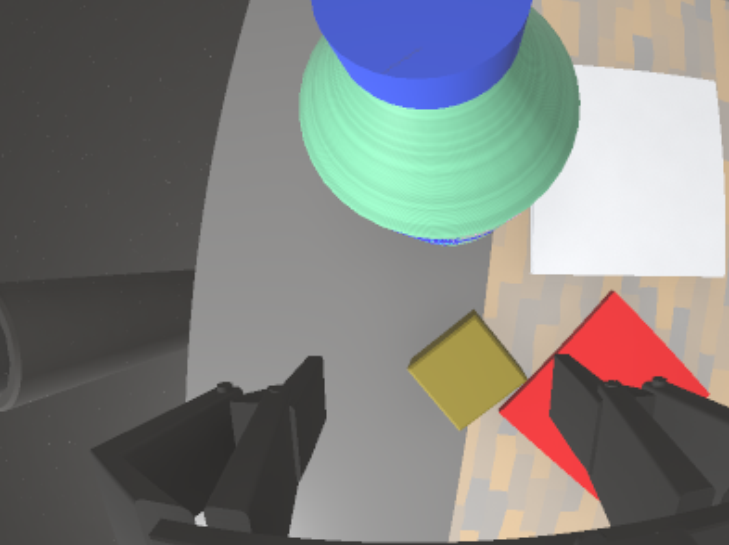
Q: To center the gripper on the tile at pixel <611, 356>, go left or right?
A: right
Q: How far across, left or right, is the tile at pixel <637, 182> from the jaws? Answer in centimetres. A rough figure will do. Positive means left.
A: -9
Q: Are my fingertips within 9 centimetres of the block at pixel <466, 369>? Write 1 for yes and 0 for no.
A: 1
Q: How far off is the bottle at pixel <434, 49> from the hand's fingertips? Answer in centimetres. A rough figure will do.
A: 12
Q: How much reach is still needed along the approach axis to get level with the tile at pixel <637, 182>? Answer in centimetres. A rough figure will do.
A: 5
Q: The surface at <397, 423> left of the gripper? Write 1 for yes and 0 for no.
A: 1
